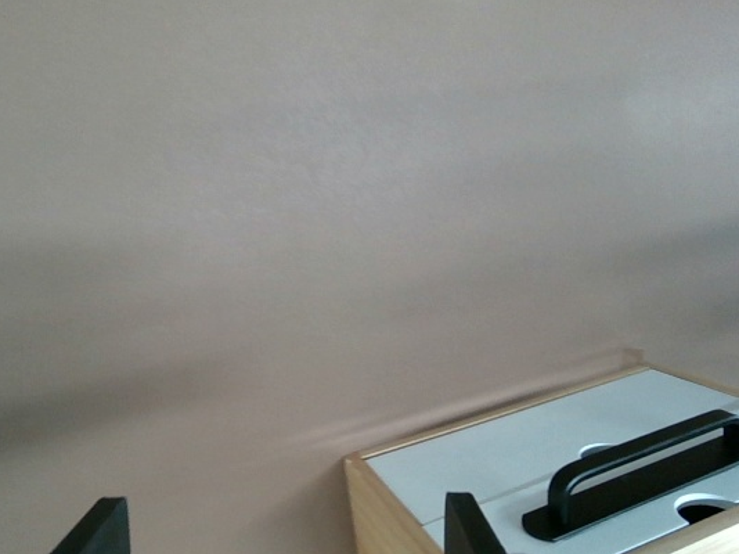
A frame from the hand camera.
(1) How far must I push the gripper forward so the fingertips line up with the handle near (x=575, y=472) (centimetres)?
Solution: around 17.9 centimetres
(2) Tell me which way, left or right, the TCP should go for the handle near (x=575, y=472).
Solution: right
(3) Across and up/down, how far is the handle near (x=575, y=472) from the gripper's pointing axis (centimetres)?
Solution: 17.5 centimetres to the right, then 6.5 centimetres down
